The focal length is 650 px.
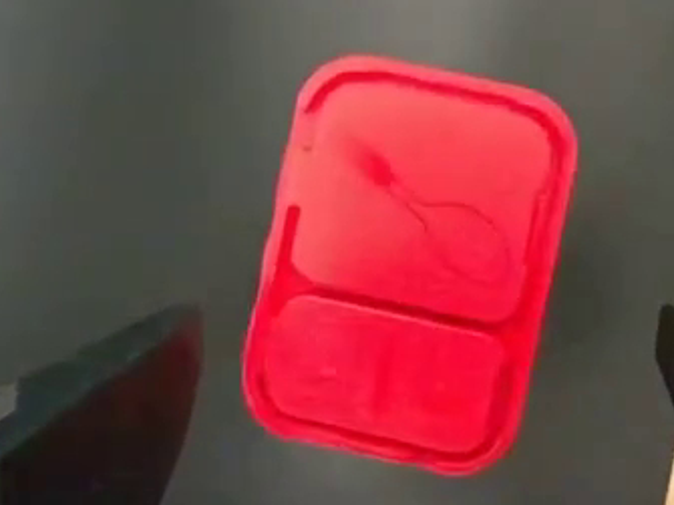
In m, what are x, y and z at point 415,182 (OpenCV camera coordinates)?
(0.013, -0.012, 0.107)

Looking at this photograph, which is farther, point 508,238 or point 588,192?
point 588,192

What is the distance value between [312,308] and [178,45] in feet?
0.381

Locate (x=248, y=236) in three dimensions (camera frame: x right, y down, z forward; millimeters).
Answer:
(-26, -5, 196)

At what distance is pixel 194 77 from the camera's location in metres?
0.193

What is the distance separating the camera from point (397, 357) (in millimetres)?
111

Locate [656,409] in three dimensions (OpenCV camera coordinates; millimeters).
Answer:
(94, 46, 189)

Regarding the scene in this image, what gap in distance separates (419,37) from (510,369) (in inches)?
4.42

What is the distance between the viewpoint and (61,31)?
0.643ft

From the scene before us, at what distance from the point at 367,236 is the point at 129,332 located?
1.56 inches

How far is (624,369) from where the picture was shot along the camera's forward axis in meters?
0.189

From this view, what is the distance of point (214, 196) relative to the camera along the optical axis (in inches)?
7.71

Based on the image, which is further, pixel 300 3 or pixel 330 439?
pixel 300 3

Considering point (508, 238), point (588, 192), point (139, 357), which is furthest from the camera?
point (588, 192)

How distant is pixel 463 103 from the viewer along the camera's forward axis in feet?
0.346

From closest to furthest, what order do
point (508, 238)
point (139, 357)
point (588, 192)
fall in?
1. point (139, 357)
2. point (508, 238)
3. point (588, 192)

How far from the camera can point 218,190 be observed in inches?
7.70

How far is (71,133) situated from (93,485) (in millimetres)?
146

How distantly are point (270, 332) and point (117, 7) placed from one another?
0.130 meters

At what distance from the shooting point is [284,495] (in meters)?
0.202

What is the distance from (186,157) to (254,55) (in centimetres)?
3.7

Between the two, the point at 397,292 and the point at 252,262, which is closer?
the point at 397,292

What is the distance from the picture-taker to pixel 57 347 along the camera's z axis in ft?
0.672
